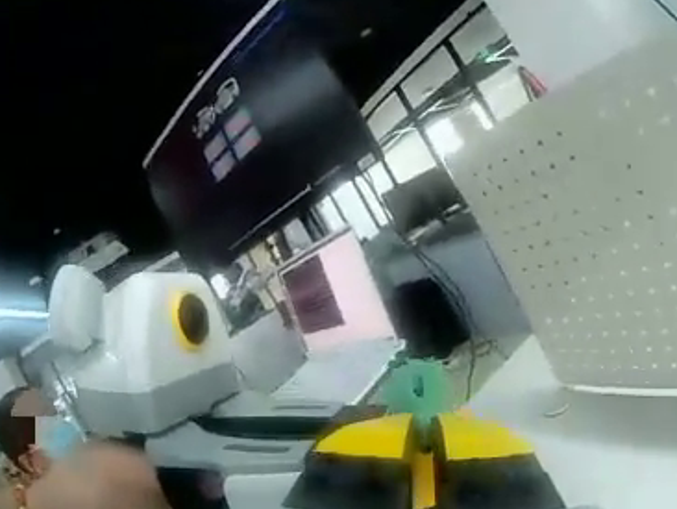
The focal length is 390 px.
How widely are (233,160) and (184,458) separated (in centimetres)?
66.9

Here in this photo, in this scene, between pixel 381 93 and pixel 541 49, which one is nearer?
pixel 541 49

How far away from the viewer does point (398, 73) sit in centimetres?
449.5

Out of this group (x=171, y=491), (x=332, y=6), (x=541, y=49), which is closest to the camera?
(x=171, y=491)

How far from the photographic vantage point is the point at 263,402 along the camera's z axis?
0.184 meters

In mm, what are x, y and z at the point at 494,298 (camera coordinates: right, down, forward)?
(1025, 306, 2440)

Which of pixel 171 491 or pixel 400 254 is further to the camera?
pixel 400 254

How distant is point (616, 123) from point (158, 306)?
1.120ft

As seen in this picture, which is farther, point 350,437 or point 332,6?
point 332,6

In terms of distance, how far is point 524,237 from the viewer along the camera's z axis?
405 mm

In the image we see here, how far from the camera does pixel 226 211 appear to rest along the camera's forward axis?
0.781m

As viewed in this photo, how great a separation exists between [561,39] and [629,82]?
254.1 cm

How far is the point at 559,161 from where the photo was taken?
318 millimetres

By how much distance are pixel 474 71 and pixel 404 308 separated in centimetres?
265.4

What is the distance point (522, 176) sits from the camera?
36.6 cm

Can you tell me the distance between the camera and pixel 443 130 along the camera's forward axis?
440.6 cm

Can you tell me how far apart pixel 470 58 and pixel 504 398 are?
3964 mm

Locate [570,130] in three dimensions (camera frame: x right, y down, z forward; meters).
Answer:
(0.204, -0.111, 0.292)

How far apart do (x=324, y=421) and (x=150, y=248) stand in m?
6.578

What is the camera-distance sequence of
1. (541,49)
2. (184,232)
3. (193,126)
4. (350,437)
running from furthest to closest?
(541,49) > (184,232) > (193,126) > (350,437)

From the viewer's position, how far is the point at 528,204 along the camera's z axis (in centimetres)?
37.8

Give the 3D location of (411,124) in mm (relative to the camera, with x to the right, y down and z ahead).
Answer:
(910, -1672, 4800)

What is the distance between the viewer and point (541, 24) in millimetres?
2093
